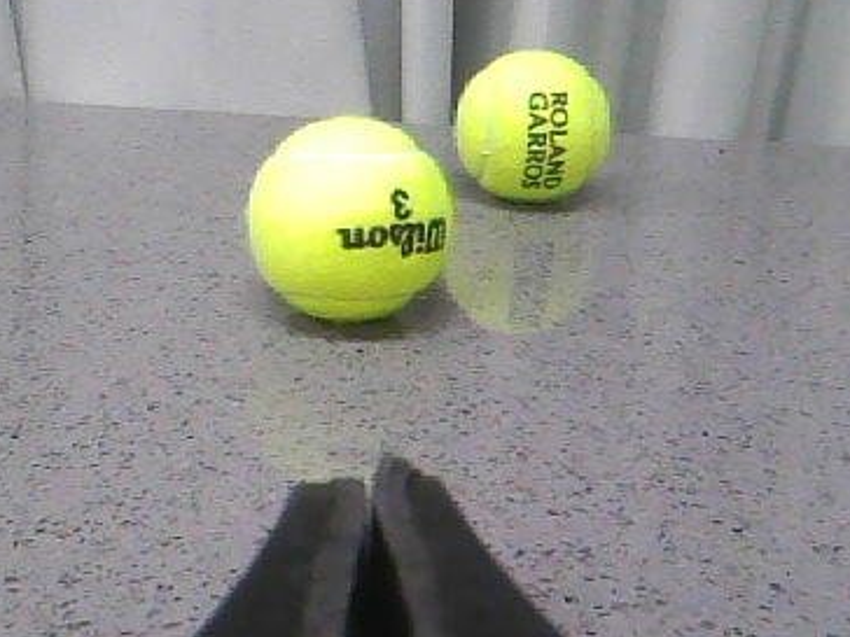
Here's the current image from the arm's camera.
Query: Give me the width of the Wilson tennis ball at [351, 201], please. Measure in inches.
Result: approximately 2.6 in
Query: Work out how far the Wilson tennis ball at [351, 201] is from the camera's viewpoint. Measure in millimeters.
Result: approximately 352 mm
